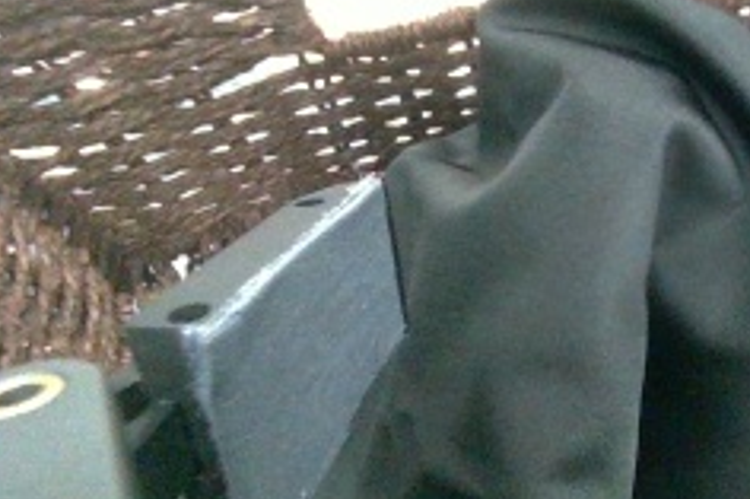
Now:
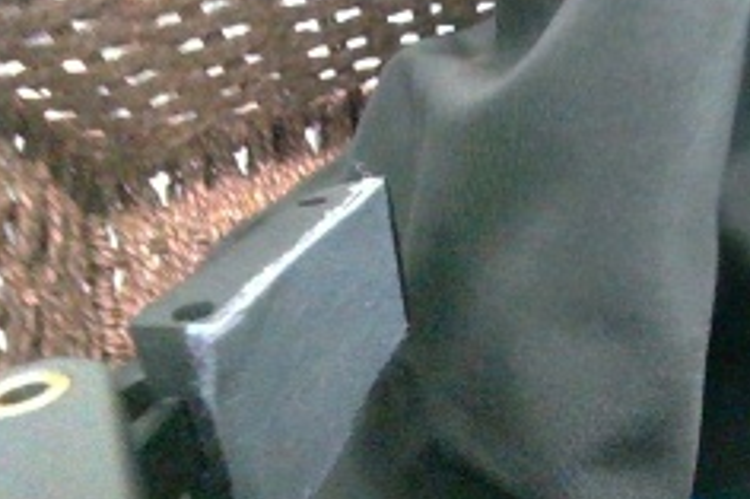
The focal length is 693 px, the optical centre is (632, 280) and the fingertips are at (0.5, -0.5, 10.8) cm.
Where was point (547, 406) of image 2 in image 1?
[516, 434]
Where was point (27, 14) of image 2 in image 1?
[89, 128]
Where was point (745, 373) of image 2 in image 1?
[679, 416]
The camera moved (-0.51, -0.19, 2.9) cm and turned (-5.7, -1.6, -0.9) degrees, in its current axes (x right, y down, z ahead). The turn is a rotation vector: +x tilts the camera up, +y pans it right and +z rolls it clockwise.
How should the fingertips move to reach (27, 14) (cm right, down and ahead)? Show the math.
Match in image 1: (89, 128)
Lens distortion: small
Without the rotation = (89, 128) rotated by (5.7, 1.6, 0.9) degrees = (108, 49)
Disparity in x = 108 − 27 = 81 px
Pixels from centre = 108 − 632 = -524 px
Depth = (focal length × move right − pixels from centre × move ahead) / disparity = (693 × (-0.51) − (-524) × 2.9) / 81 = (-353.43 − (-1519.6)) / 81 = 1166.17 / 81 = 14.4 cm
Right of the camera = (x − centre x) × depth / focal length = (27 − 632) × 14.4 / 693 = -12.6 cm
Down from the camera = (y − centre y) × depth / focal length = (14 − 280) × 14.4 / 693 = -5.5 cm
From the fingertips = (right, down, depth) − fingertips = (-12.6, -5.5, 14.4) − (0.5, -0.5, 10.8) = (-13.1, -5.0, 3.6) cm
If I closed now, would that point be between the fingertips? no
